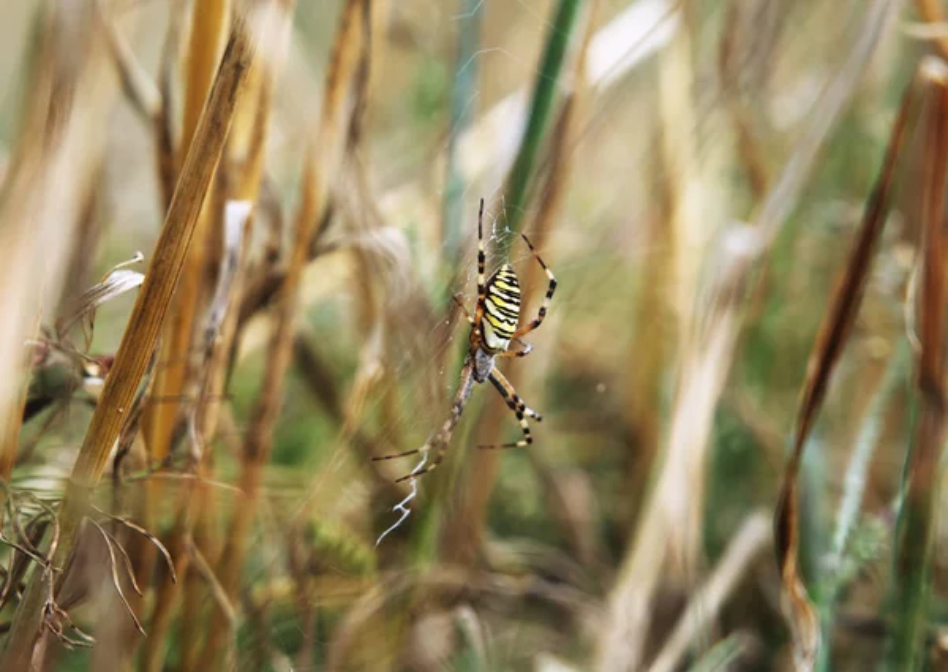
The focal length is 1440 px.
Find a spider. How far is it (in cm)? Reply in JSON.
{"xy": [487, 351], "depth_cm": 21.0}
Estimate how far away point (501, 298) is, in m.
0.195
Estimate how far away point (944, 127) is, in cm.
20.7
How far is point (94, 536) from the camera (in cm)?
19.3
